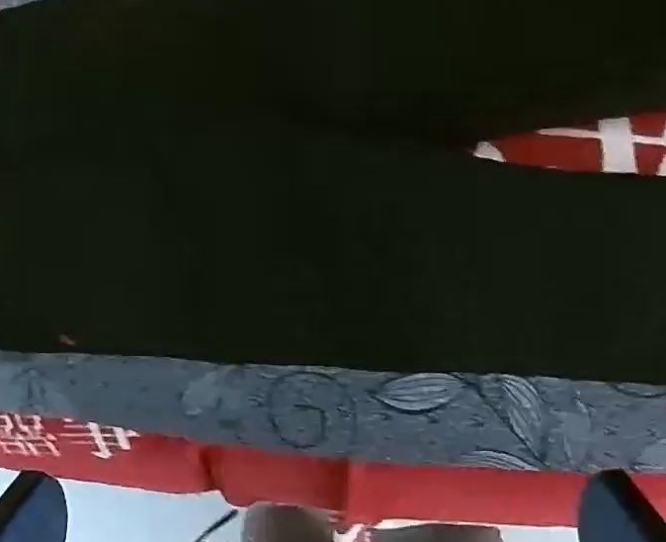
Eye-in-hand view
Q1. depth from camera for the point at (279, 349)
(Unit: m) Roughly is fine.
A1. 0.33 m.

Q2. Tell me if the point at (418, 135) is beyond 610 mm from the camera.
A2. No.

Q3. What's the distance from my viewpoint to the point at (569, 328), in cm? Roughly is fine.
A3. 30 cm.

